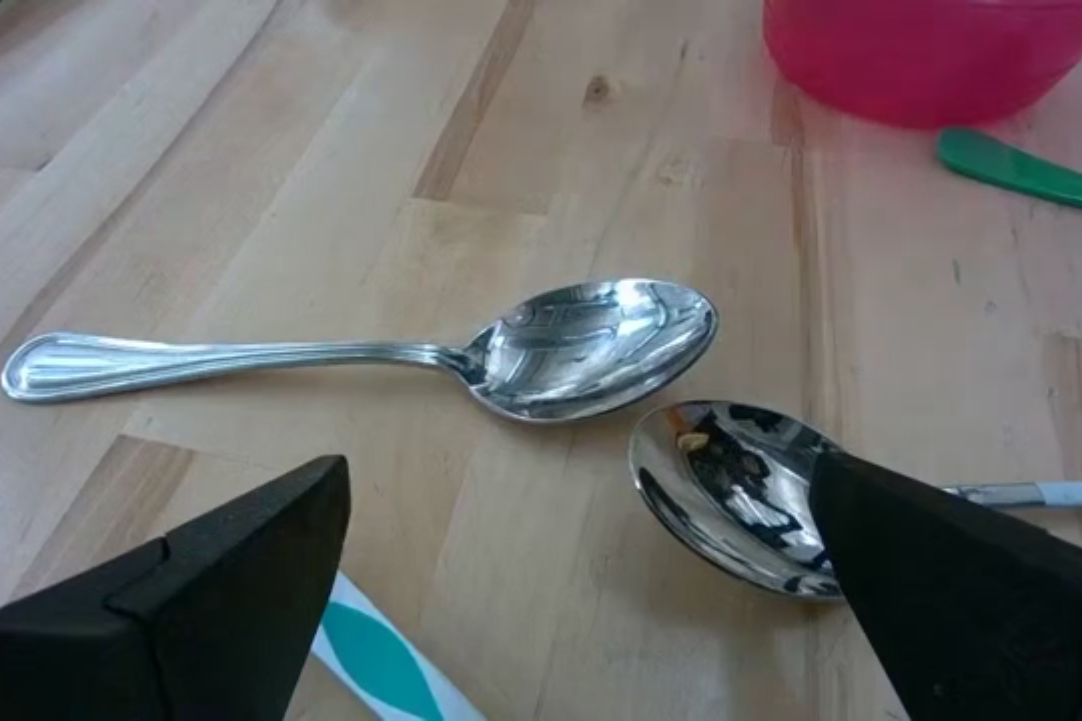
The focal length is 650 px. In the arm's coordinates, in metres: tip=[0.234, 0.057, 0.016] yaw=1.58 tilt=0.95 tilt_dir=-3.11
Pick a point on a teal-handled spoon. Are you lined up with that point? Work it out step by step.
Teal-handled spoon: pixel (978, 157)
Going straight down, the gripper lands at: (577, 554)
Offset right in the image ≈ 0.134 m
Offset up in the image ≈ 0.124 m
Image right, in the arm's axes = (cos(yaw), sin(yaw)) = (cos(1.58), sin(1.58)) = (-0.009, 1.000)
Image up, in the arm's axes = (-sin(yaw), cos(yaw)) = (-1.000, -0.009)
Move = offset right × image right + offset up × image up = 0.134 × (-0.009, 1.000) + 0.124 × (-1.000, -0.009) = (-0.125, 0.133) m
Goal = tip + move = (0.234, 0.057) + (-0.125, 0.133) = (0.109, 0.190) m
Distance to move = √((-0.125)² + 0.133²) = 0.183 m
Lined up (within 0.02 m)? 0.183 ≥ 0.02, so no
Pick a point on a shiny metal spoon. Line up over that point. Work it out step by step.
Shiny metal spoon: pixel (586, 349)
Going straight down, the gripper lands at: (577, 554)
Offset right in the image ≈ 0.004 m
Offset up in the image ≈ 0.043 m
Image right, in the arm's axes = (cos(yaw), sin(yaw)) = (cos(1.58), sin(1.58)) = (-0.009, 1.000)
Image up, in the arm's axes = (-sin(yaw), cos(yaw)) = (-1.000, -0.009)
Move = offset right × image right + offset up × image up = 0.004 × (-0.009, 1.000) + 0.043 × (-1.000, -0.009) = (-0.043, 0.004) m
Goal = tip + move = (0.234, 0.057) + (-0.043, 0.004) = (0.191, 0.061) m
Distance to move = √((-0.043)² + 0.004²) = 0.043 m
Lined up already (within 0.02 m)? 0.043 ≥ 0.02, so no
